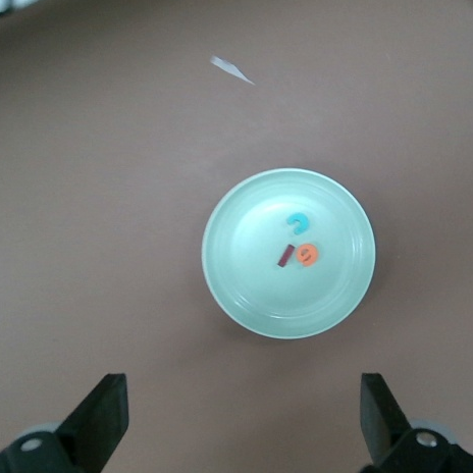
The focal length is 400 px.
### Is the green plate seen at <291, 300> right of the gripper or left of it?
Right.

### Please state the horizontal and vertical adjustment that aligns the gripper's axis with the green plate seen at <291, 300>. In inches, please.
Right 1.4 in, then down 1.8 in.

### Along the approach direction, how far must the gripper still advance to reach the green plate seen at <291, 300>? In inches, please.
About 12.1 in.

